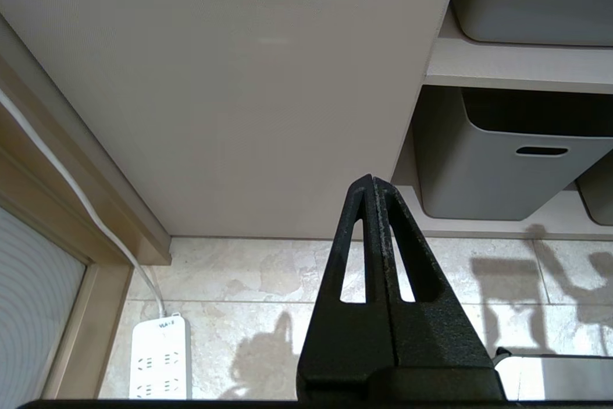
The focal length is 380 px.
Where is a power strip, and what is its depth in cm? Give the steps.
Location: (160, 363)
Edge pixels: (131, 356), (189, 356)
Span in the image = 189 - 131 = 58 px
Actual span ≈ 10.6 cm
Distance = focal length × actual span / span in the image = 380 × 10.6 / 58 = 69.4 cm
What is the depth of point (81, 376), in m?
0.642
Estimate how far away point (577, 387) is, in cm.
47.4
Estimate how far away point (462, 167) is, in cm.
64.0
